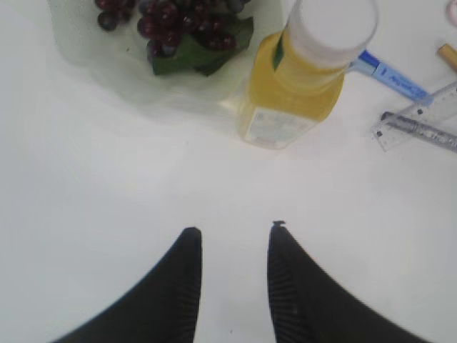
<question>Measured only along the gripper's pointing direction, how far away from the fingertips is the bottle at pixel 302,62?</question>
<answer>3.3 inches</answer>
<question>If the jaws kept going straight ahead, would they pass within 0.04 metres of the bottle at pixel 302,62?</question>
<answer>no</answer>
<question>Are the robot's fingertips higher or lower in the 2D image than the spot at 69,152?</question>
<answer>lower</answer>
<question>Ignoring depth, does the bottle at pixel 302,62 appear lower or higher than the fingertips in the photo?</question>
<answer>higher</answer>
